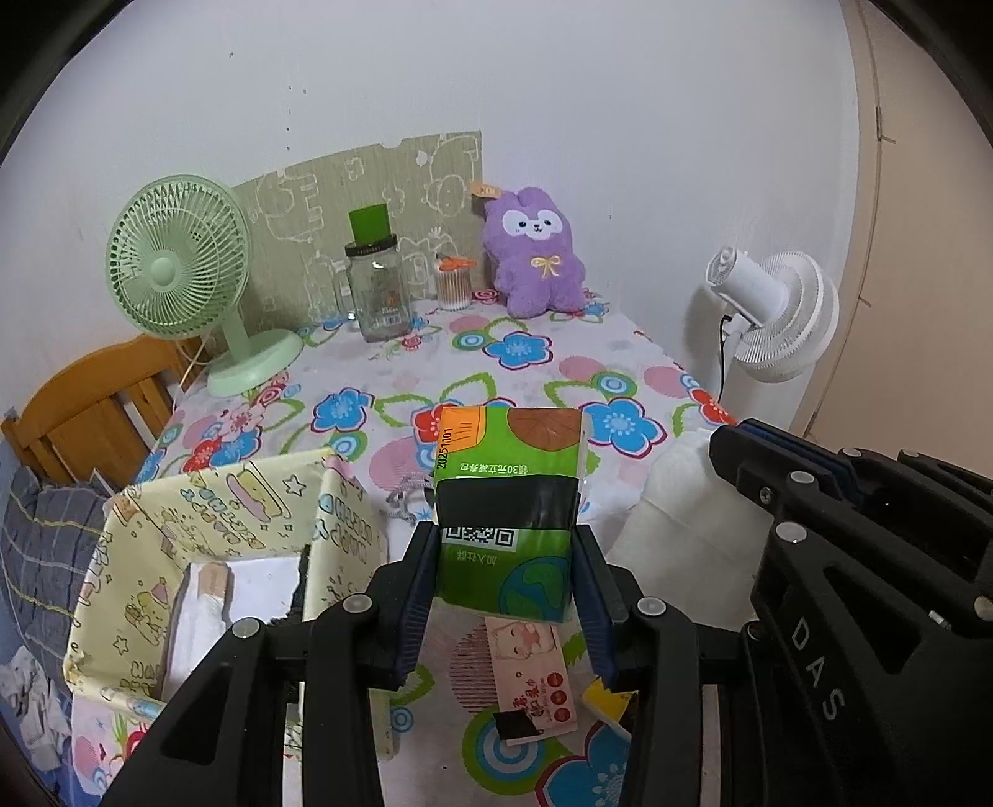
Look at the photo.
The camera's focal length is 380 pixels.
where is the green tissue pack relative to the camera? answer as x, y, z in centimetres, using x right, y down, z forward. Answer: [0.3, 1.1, 12.2]
